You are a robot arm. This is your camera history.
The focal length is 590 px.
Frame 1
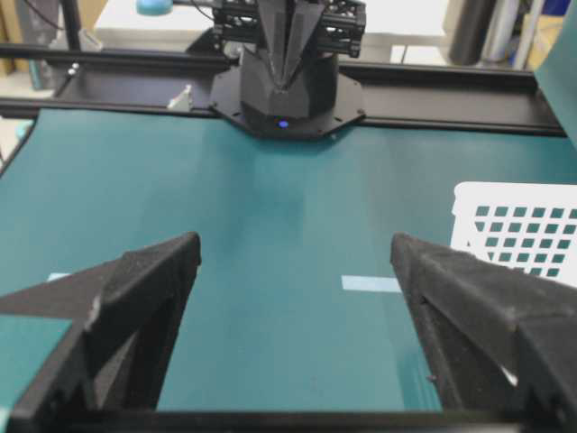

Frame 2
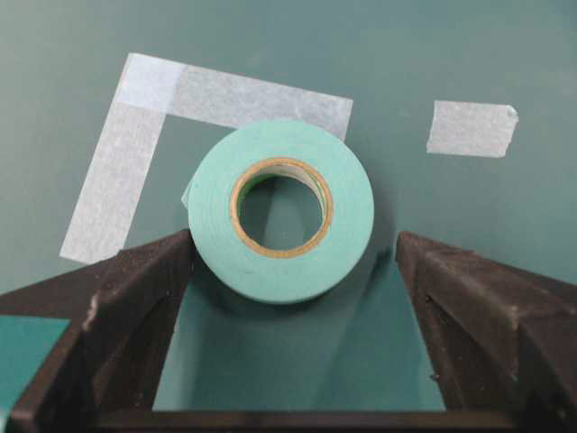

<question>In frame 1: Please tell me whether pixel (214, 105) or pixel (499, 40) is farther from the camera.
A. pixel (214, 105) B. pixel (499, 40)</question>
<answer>B. pixel (499, 40)</answer>
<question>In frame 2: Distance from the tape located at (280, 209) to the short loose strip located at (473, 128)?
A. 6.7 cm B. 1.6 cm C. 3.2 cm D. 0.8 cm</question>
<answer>A. 6.7 cm</answer>
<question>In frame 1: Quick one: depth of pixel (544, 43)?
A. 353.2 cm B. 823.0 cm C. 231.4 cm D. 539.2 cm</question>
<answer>C. 231.4 cm</answer>
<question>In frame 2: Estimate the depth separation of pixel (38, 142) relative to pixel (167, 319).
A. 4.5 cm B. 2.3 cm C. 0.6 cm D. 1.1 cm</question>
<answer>A. 4.5 cm</answer>
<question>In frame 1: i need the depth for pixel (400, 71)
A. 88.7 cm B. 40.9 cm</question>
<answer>A. 88.7 cm</answer>
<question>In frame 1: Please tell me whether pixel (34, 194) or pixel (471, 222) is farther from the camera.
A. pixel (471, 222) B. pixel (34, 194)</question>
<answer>B. pixel (34, 194)</answer>
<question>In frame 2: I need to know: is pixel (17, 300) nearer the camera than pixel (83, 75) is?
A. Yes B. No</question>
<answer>A. Yes</answer>
